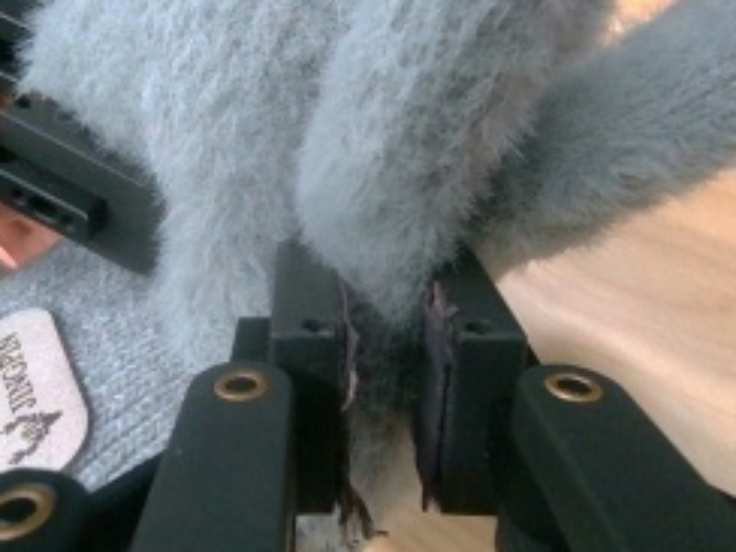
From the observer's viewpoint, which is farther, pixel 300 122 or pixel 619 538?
pixel 300 122

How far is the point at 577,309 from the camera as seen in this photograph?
27.0cm

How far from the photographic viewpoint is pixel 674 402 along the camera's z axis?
0.787 feet

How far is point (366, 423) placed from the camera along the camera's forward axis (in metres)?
0.092

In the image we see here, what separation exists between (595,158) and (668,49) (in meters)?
0.015

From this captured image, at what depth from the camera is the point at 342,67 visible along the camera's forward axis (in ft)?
0.265

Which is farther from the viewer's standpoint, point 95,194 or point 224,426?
point 95,194

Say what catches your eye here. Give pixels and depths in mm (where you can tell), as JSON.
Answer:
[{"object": "label", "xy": [25, 390]}, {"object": "fur", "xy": [345, 61], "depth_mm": 80}]

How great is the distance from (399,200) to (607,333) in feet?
0.657

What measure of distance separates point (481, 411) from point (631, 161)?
0.037m

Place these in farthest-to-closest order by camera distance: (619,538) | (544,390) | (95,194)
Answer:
1. (95,194)
2. (544,390)
3. (619,538)

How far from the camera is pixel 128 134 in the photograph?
11.3cm

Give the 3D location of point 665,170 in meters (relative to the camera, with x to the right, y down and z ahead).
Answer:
(0.036, -0.013, 0.084)

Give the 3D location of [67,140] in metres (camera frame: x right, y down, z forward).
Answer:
(-0.054, -0.024, 0.112)

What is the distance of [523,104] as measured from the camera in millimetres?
86

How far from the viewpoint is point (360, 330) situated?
0.295 feet

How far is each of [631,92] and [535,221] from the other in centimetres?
2.0

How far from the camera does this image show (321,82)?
3.39 inches
